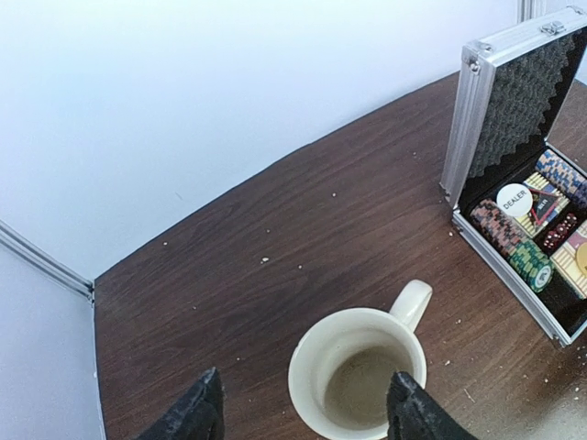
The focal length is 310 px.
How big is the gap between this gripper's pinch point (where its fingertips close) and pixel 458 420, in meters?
0.258

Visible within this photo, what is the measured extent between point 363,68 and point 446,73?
0.215 m

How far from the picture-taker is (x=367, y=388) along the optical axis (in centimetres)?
26.8

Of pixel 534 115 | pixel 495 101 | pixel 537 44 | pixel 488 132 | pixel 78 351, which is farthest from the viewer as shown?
pixel 78 351

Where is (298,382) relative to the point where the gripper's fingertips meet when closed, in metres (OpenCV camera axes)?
(-0.003, 0.054, 0.104)

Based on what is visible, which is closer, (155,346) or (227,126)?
(155,346)

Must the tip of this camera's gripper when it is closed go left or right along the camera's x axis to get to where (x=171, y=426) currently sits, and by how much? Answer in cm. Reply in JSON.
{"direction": "left", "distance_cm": 3.2}

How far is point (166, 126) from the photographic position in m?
0.426

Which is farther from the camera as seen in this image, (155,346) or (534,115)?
(155,346)

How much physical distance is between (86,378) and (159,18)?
0.574 meters

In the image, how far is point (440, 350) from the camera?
0.290 m

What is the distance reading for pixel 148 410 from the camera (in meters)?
0.350

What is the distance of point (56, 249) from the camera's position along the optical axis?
0.471 metres

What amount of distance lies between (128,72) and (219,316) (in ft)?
1.194

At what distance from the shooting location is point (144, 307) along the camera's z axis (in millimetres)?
456

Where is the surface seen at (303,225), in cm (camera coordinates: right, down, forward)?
(0.3, -0.6, 44.4)

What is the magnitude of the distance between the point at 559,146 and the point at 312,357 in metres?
0.489

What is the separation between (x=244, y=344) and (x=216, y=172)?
297 mm

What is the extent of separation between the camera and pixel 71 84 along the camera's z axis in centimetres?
31.5

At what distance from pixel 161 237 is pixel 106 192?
0.135 metres

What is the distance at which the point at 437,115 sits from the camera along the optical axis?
1.576 ft

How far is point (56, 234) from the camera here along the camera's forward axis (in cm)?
45.1

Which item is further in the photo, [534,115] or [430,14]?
[430,14]

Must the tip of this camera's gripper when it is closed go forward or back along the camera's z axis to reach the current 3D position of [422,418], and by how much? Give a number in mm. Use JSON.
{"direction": "back", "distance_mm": 30}

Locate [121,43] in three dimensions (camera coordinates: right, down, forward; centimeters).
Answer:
(-24.0, -24.8, 31.3)

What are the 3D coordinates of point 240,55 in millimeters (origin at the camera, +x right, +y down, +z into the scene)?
(-88, -253, 397)

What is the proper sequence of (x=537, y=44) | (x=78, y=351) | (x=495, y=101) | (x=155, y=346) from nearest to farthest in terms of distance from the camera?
(x=537, y=44) < (x=495, y=101) < (x=155, y=346) < (x=78, y=351)
